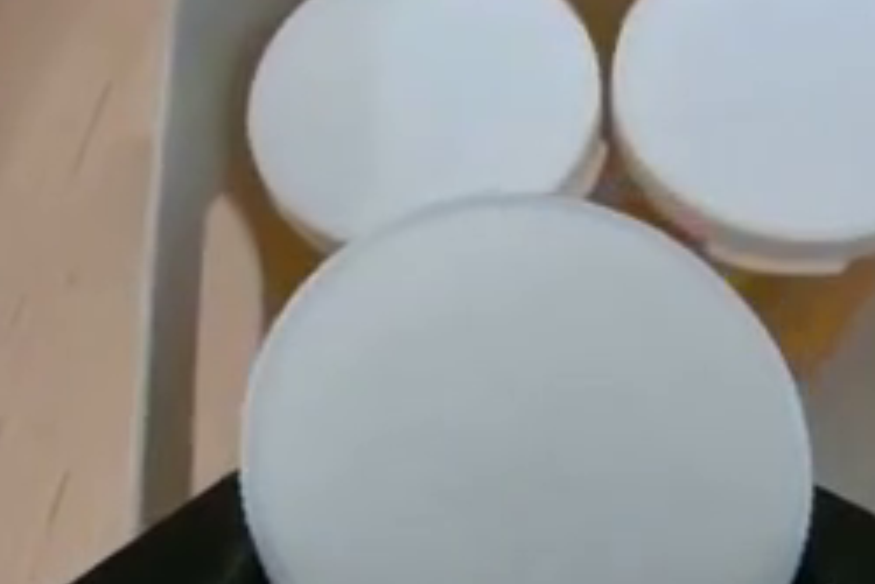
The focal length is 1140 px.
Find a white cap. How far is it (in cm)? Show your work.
Location: (523, 435)
Opposite edges: (264, 558), (792, 382)
Apparent span = sqrt((792 - 264)^2 + (558 - 382)^2) = 557 px
True span ≈ 4.4 cm
Depth = focal length * true span / apparent span = 1140 * 4.4 / 557 = 9.0 cm
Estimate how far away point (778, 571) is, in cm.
8.4
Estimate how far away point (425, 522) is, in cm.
8.7
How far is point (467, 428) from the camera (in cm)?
9.0
